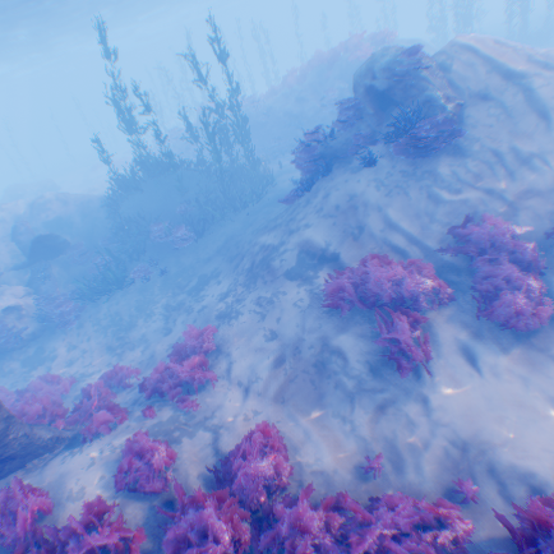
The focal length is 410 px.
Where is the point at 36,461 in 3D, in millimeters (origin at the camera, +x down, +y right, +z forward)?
(4204, -5483, 8688)

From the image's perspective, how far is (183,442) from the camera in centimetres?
786

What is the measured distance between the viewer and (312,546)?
569 centimetres

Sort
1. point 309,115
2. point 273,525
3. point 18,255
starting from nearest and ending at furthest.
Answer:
point 273,525 < point 18,255 < point 309,115

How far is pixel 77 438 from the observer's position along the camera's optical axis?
935 cm

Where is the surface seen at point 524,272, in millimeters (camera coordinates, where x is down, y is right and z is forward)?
(-59, 5007, 8793)

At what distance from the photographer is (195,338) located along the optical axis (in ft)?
37.3

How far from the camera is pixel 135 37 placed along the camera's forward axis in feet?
228

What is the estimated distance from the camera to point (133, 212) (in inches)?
788

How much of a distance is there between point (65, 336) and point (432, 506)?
1537cm

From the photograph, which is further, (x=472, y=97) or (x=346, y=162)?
(x=346, y=162)

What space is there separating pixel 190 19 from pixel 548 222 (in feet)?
268

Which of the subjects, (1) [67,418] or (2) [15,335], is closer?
(1) [67,418]

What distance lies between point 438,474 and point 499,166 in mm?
7623

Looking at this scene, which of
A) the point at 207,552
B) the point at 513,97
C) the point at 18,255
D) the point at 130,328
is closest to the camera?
the point at 207,552

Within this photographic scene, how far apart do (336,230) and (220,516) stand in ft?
25.4

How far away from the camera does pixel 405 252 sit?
10.4m

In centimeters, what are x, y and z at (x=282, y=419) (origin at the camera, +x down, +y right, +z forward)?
(294, 9, 829)

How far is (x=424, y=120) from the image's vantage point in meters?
10.9

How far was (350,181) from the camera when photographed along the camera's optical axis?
481 inches

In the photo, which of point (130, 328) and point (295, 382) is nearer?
point (295, 382)

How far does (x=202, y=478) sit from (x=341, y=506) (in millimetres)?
2452

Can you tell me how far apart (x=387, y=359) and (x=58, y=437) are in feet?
25.6
